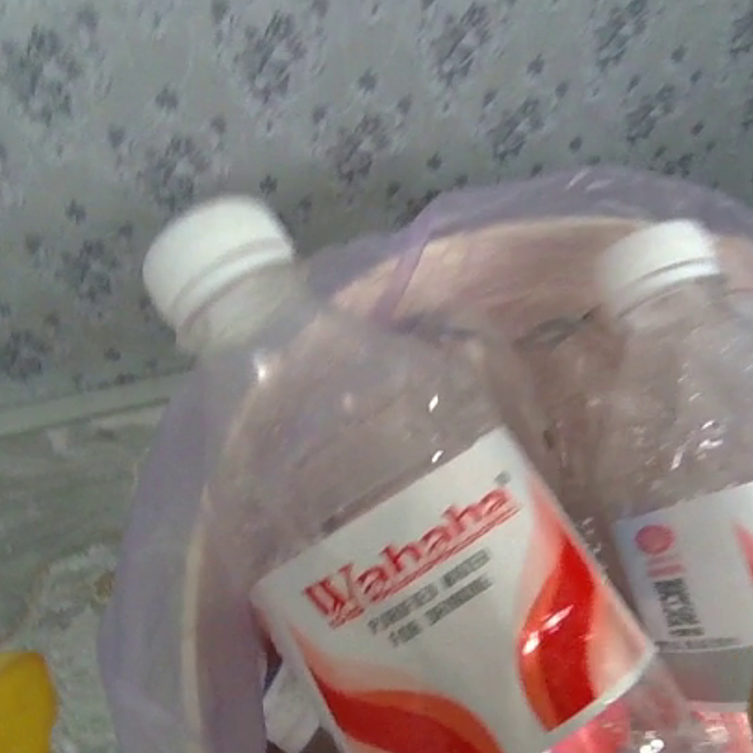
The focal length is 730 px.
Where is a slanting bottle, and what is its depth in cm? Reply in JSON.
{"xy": [455, 633], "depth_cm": 12.2}
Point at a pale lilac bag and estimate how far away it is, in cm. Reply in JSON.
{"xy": [503, 253], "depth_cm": 21.8}
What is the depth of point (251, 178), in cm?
44.9
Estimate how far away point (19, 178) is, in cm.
39.0
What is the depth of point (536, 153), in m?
0.52
